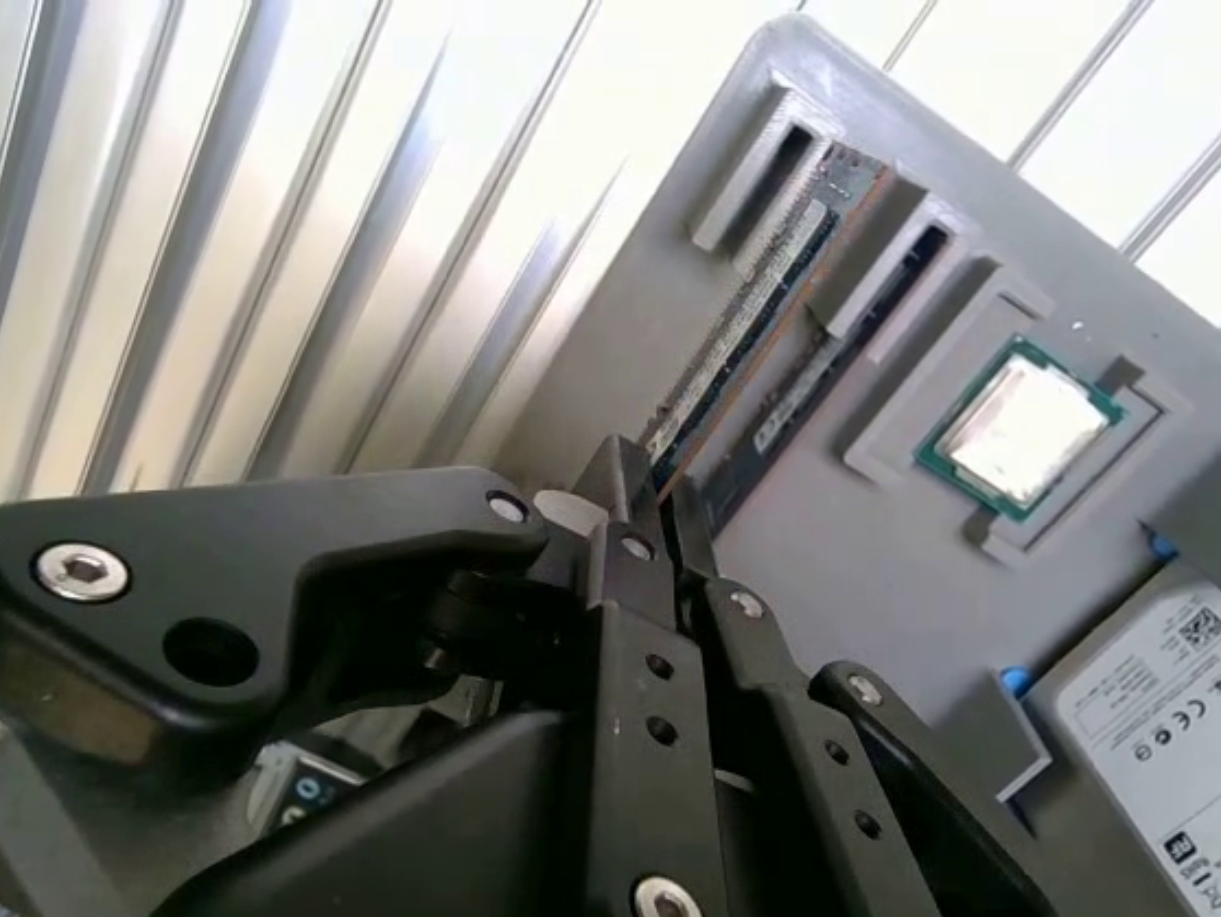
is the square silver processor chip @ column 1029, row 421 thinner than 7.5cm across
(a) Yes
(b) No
a
